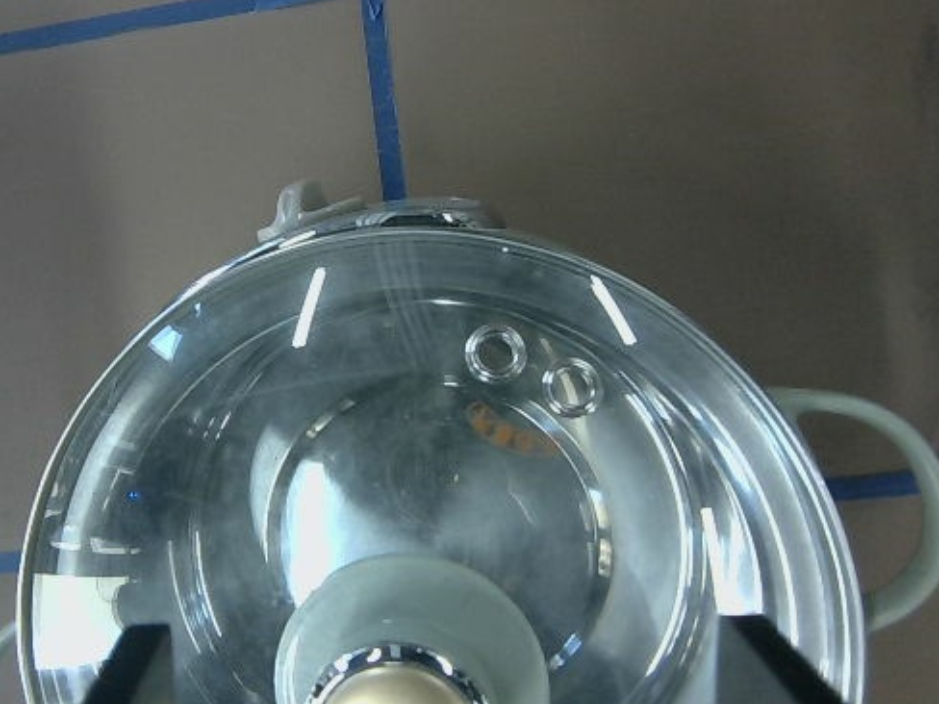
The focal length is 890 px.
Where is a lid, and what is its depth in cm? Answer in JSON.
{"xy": [464, 395], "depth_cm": 29.0}
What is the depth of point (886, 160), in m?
0.362
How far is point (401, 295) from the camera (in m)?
0.268
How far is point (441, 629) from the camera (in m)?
0.208
